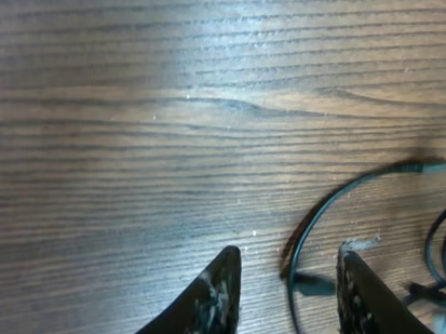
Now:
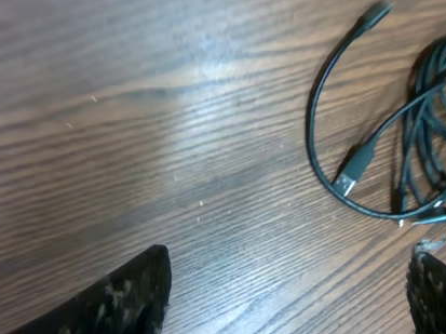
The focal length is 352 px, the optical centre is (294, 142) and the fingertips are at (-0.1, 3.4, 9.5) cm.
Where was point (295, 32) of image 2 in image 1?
[400, 86]
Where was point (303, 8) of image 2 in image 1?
[416, 64]
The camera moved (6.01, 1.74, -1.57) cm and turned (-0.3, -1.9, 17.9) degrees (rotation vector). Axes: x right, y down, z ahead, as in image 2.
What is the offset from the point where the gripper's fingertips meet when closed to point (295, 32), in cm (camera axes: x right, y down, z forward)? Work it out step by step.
Same point in image 1: (400, 86)
Lens distortion: small
Without the rotation = (400, 86) rotated by (0.3, 1.9, -17.9) degrees = (390, 52)
Parallax in x = 390 - 295 = 95 px
Pixels from centre = 390 - 294 = 96 px
Depth = (focal length * move right - pixels from centre * move ahead) / parallax = (352 * 6.01 - 96 * (-1.57)) / 95 = (2115.52 - (-150.72)) / 95 = 2266.24 / 95 = 23.9 cm
Right of the camera = (x - centre x) * depth / focal length = (295 - 294) * 23.9 / 352 = 0.1 cm
Down from the camera = (y - centre y) * depth / focal length = (32 - 142) * 23.9 / 352 = -7.5 cm
From the fingertips = (right, down, depth) - fingertips = (0.1, -7.5, 23.9) - (-0.1, 3.4, 9.5) = (0.2, -10.9, 14.4) cm
Between the fingers? no
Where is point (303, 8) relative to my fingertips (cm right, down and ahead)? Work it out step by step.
Same point in image 1: (416, 64)
Lens distortion: small
Without the rotation = (416, 64) rotated by (0.3, 1.9, -17.9) degrees = (399, 25)
Parallax in x = 399 - 303 = 96 px
Pixels from centre = 399 - 294 = 105 px
Depth = (focal length * move right - pixels from centre * move ahead) / parallax = (352 * 6.01 - 105 * (-1.57)) / 96 = (2115.52 - (-164.85)) / 96 = 2280.37 / 96 = 23.8 cm
Right of the camera = (x - centre x) * depth / focal length = (303 - 294) * 23.8 / 352 = 0.6 cm
Down from the camera = (y - centre y) * depth / focal length = (8 - 142) * 23.8 / 352 = -9.1 cm
From the fingertips = (right, down, depth) - fingertips = (0.6, -9.1, 23.8) - (-0.1, 3.4, 9.5) = (0.7, -12.5, 14.3) cm
Between the fingers? no
